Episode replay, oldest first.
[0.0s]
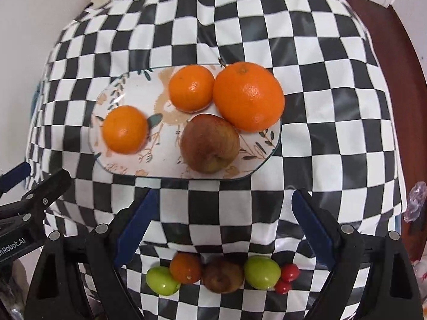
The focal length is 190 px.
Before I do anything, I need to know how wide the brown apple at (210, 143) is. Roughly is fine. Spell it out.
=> seven centimetres
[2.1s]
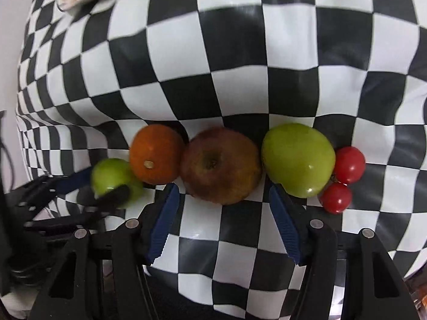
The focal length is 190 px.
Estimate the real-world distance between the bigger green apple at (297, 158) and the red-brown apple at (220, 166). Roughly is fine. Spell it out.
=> five centimetres
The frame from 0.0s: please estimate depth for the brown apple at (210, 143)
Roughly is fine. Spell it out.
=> nineteen centimetres
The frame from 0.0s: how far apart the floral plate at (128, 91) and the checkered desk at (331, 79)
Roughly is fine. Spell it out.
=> thirty centimetres
